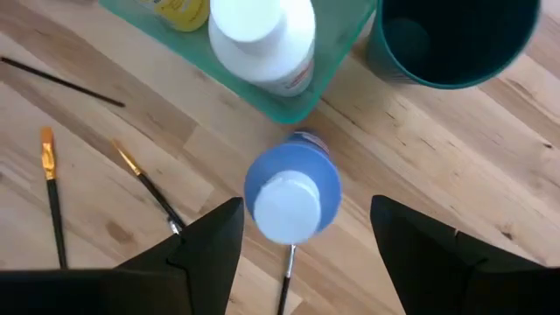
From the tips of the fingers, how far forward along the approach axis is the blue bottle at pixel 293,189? 0.6 centimeters
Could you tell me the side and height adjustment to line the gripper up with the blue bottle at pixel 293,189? left 0.7 centimeters; up 0.4 centimeters
